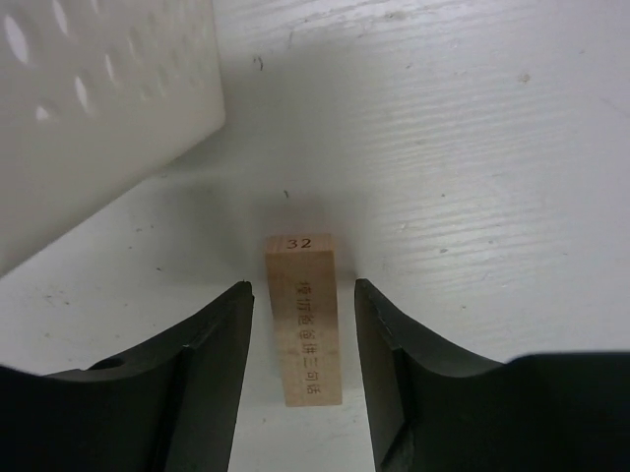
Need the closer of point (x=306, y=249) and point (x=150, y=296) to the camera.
point (x=306, y=249)
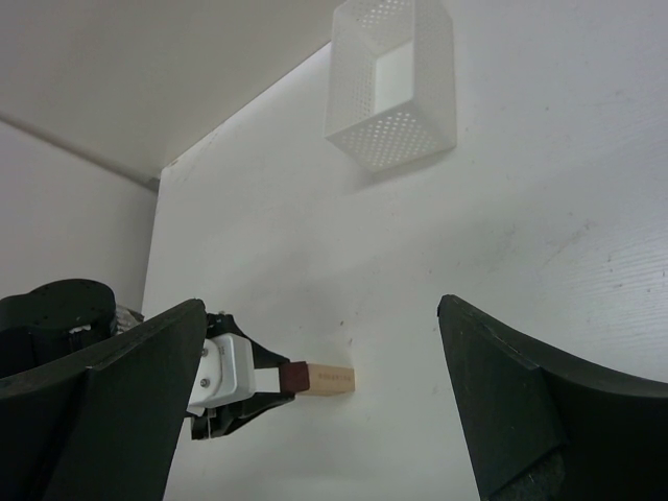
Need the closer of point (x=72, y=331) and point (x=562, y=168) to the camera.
point (x=72, y=331)
